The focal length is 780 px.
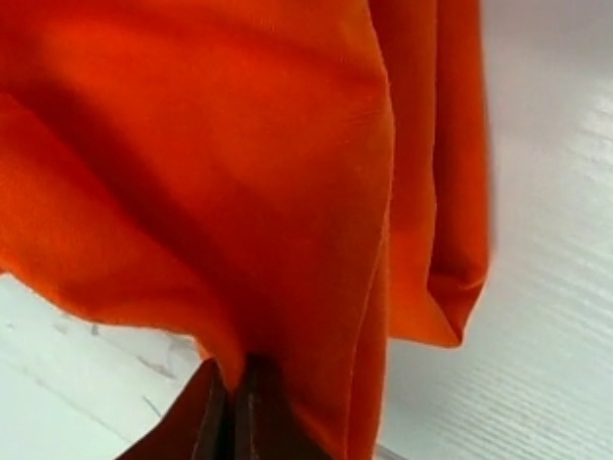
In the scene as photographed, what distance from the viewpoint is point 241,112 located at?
0.153 m

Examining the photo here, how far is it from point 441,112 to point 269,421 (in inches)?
4.45

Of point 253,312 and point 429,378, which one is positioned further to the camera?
point 429,378

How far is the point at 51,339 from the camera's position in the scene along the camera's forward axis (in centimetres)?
36.0

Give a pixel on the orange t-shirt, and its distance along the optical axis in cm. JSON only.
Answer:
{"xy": [87, 51], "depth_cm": 16.5}

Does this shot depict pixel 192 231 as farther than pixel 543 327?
No

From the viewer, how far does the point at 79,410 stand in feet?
1.253

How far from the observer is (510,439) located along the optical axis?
0.251 meters

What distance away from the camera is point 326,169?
0.481 ft

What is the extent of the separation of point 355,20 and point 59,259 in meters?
0.070

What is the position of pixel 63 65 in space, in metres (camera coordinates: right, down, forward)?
(-0.053, -0.036, 0.168)

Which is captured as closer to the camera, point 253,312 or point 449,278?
point 253,312

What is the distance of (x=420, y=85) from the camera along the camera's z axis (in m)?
0.188

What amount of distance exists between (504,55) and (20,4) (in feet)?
0.371

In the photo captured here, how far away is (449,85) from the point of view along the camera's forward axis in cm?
19.3

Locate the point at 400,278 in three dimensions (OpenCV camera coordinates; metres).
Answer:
(0.025, 0.013, 0.211)

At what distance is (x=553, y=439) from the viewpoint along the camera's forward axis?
24.2 cm

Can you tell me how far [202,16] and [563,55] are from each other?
0.281 ft
